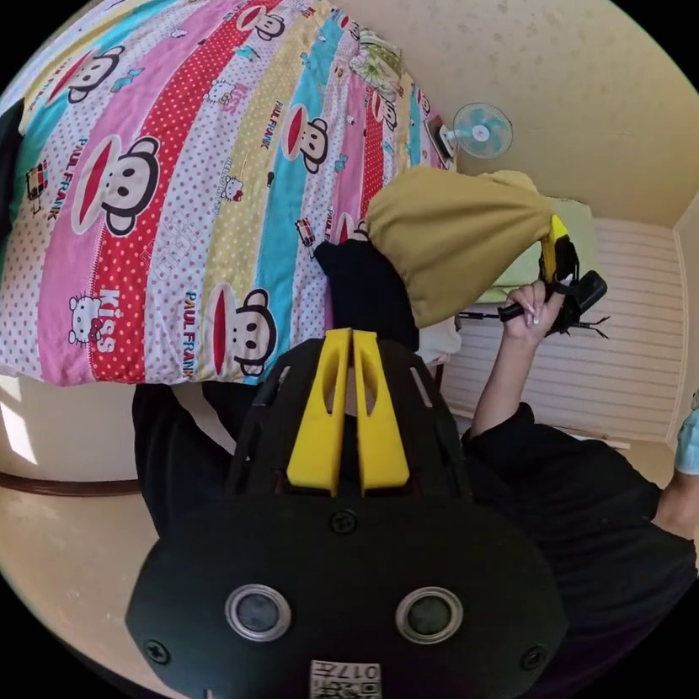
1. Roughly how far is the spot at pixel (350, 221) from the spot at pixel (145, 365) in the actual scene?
Roughly 0.600m.
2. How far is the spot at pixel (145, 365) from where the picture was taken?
The spot at pixel (145, 365) sits about 0.309m away.
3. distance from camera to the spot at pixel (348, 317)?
It's about 0.558m away.
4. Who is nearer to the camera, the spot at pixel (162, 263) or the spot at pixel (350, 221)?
The spot at pixel (162, 263) is the nearer one.
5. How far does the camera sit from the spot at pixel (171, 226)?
It's 0.303m away.
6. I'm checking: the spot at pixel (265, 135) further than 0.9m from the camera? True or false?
false
